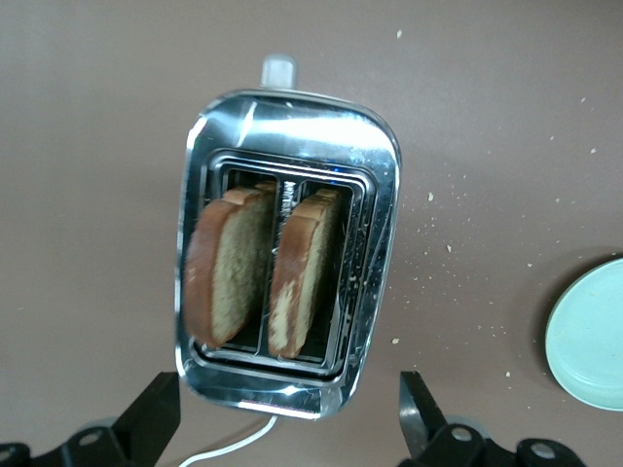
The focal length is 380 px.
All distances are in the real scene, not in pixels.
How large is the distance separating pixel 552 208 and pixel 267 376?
1.203 ft

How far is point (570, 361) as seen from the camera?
1.524 feet

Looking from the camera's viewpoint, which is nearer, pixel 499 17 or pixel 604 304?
pixel 499 17

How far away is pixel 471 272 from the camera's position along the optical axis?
453mm

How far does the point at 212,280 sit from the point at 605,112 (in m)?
0.44

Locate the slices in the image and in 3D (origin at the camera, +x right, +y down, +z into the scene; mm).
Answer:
(234, 264), at (-54, 18, 253)

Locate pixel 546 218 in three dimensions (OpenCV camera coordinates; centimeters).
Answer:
(26.8, -2.2, 43.2)

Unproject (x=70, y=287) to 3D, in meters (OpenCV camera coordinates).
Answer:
(-0.317, 0.065, 0.486)

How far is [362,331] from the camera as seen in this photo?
28.3 centimetres

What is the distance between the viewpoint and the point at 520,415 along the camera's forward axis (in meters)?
0.49

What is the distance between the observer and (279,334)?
0.23 meters

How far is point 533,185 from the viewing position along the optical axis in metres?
0.42

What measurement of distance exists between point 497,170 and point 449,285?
14.5 centimetres

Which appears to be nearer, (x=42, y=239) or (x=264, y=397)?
(x=264, y=397)

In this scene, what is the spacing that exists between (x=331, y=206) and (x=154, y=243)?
290mm

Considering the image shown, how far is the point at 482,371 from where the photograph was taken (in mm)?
481

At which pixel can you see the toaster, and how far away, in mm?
(370, 145), 248 mm

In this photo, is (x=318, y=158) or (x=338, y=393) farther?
(x=338, y=393)

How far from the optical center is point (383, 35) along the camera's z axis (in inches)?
15.67
